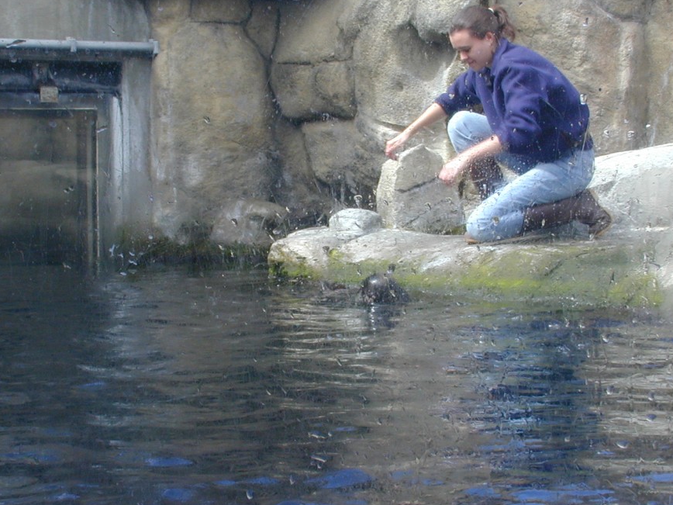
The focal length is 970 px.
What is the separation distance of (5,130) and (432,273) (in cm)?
739

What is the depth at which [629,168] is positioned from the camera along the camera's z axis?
6248 millimetres

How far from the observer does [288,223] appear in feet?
29.5

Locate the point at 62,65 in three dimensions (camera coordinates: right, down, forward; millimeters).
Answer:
(-2547, -1736, 8955)

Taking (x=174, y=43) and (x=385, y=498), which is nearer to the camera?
(x=385, y=498)

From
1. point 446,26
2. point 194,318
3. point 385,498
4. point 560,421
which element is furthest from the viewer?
point 446,26

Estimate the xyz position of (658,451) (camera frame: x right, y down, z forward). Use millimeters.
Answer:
(814, 502, 2460)

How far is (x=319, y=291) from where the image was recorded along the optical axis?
5.98m

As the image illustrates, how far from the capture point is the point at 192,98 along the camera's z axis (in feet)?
29.0

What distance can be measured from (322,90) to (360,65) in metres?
0.63

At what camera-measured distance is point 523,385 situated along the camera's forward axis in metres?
3.25

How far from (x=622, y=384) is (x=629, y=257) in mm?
1996

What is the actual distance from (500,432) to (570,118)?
2.97m

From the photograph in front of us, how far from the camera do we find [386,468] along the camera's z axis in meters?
2.36

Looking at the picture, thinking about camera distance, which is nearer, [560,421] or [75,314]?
[560,421]

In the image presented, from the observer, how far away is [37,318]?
4.89 metres

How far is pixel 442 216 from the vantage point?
6.98m

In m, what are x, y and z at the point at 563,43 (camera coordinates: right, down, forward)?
(1.73, -1.59, 7.40)

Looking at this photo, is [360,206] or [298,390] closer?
[298,390]

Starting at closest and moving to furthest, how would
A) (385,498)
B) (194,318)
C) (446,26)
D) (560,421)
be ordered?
1. (385,498)
2. (560,421)
3. (194,318)
4. (446,26)

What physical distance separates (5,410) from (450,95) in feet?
11.9

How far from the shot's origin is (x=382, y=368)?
140 inches

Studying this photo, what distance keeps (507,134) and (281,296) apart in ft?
5.38
